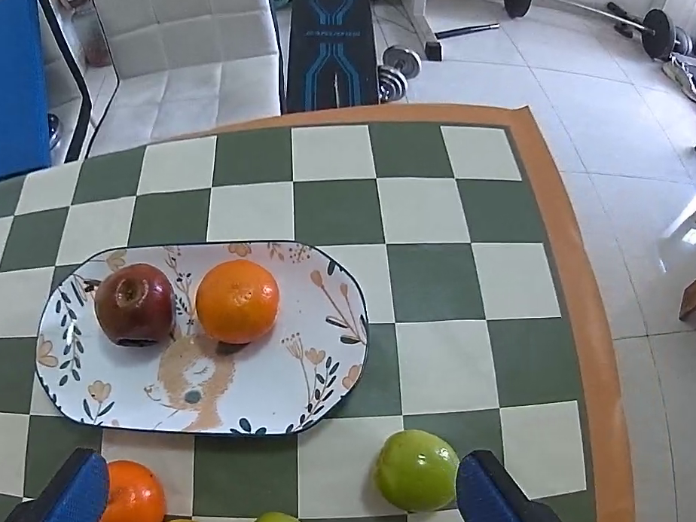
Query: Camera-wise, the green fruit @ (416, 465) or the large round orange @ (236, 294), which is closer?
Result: green fruit
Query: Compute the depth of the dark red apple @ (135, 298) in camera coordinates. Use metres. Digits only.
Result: 0.330
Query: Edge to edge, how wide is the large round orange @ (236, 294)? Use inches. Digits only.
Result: 2.4
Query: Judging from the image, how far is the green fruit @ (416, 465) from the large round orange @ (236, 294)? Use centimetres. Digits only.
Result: 16.9
